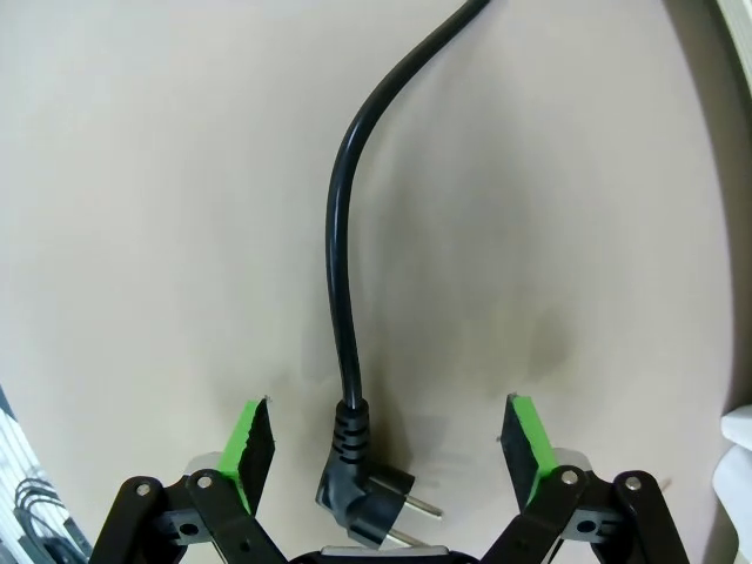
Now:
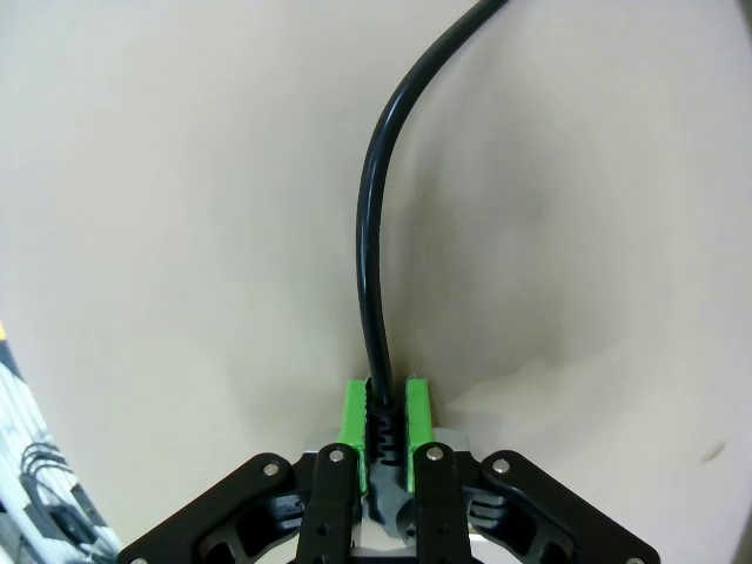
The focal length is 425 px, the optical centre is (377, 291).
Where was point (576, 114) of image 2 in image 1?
[499, 189]
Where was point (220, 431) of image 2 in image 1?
hidden
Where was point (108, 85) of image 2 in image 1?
[81, 167]
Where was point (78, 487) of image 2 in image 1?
[70, 520]
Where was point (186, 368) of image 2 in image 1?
[162, 421]
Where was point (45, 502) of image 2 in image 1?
[39, 534]
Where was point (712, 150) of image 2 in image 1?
[643, 208]
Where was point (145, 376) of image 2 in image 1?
[126, 427]
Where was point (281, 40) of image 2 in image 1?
[228, 131]
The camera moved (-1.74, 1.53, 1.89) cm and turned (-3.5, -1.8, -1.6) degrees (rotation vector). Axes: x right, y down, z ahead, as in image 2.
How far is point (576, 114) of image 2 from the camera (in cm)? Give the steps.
Same point in image 1: (499, 189)
Lens distortion: too large to triangulate
Depth by eye ~ 12.6 cm
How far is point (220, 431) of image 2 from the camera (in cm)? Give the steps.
Same point in image 1: hidden, so can't triangulate
Depth by eye ~ 17.2 cm
